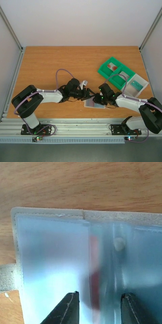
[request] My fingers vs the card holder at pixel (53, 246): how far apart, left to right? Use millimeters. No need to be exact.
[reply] Lining my fingers up with the card holder at pixel (53, 246) takes a sideways move of 29 millimetres to the left.
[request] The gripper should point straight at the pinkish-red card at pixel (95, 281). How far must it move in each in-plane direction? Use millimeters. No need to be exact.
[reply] Before approaching the pinkish-red card at pixel (95, 281), the arm must first move 3 millimetres to the left and 6 millimetres up.
